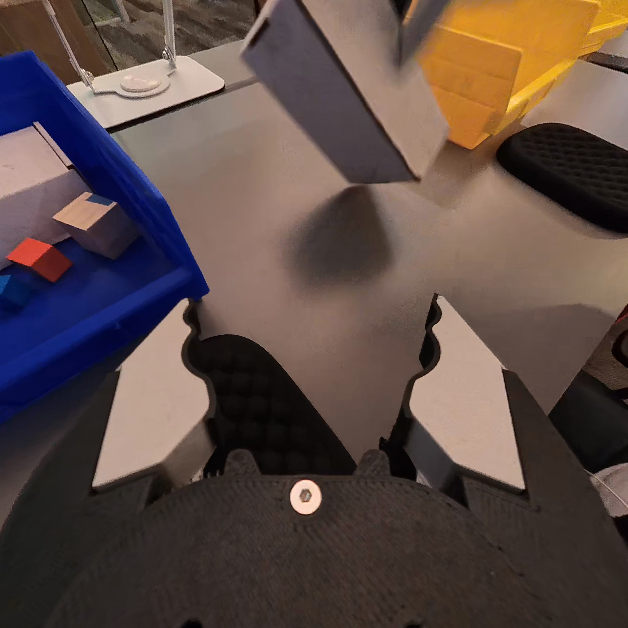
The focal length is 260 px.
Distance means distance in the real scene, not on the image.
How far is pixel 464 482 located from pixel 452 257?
25.3cm

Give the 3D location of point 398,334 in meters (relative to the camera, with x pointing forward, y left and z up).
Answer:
(0.224, -0.072, -0.017)

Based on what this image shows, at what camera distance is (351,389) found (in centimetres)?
20.2

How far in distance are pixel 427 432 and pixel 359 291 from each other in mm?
188

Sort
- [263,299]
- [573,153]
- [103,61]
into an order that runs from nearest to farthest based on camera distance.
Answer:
1. [263,299]
2. [573,153]
3. [103,61]

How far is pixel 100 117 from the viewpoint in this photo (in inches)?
15.03

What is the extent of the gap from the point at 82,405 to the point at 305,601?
0.232 meters

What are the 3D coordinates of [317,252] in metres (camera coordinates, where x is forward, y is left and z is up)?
(0.268, -0.004, 0.063)

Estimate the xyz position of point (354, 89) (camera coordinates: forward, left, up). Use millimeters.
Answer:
(167, -26, 142)

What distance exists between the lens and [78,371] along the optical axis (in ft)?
0.586

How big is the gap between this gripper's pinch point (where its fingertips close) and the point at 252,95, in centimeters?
44.3

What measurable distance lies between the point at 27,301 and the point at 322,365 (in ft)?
0.878

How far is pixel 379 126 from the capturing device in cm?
18.5

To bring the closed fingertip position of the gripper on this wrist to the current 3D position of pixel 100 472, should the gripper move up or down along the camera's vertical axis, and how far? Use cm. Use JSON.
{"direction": "down", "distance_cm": 4.9}

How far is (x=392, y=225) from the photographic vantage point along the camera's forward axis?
286 mm

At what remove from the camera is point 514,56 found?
0.864 feet

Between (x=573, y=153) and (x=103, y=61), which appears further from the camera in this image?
(x=103, y=61)

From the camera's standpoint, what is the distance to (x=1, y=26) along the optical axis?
5.115ft

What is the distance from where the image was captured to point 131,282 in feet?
0.807

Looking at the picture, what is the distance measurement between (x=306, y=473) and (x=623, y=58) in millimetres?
930

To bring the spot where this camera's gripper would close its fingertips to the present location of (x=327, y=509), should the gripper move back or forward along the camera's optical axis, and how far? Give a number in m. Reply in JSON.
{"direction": "back", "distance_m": 0.104}

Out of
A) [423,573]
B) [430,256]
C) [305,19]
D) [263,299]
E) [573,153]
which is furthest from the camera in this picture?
[573,153]

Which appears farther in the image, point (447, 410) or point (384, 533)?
point (447, 410)

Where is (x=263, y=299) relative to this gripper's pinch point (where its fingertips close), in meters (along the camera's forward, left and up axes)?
(0.087, 0.045, -0.001)

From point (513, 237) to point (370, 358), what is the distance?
8.36 inches

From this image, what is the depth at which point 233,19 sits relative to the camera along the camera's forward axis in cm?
262.6
